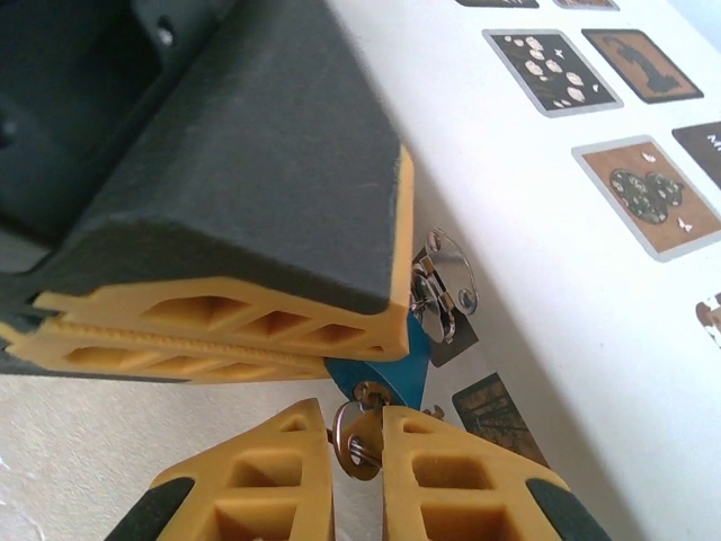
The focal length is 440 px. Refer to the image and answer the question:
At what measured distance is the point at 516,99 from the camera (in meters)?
0.14

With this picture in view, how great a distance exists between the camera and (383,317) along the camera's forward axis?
62 mm

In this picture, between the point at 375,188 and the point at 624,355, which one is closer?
the point at 375,188

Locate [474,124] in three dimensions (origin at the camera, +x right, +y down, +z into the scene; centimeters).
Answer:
(3.3, -4.0, 12.4)

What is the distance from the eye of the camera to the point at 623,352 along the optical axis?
3.94 inches

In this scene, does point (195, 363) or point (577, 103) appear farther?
point (577, 103)

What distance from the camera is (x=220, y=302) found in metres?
0.06

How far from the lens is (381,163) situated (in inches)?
2.47

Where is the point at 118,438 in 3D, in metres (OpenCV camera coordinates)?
(-0.075, 0.053, 0.138)

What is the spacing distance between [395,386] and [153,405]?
9.3cm

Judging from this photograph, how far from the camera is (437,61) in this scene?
0.434 feet

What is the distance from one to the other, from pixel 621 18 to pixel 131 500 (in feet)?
0.82

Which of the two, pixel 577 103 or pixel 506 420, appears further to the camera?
pixel 577 103

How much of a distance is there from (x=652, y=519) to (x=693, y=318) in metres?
0.05

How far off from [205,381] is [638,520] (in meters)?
0.09

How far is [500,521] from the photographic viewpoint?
0.198ft

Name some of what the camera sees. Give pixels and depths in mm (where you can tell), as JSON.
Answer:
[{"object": "padlock", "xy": [408, 358]}, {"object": "key", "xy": [363, 438], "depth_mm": 88}]

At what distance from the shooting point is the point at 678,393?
9.9cm
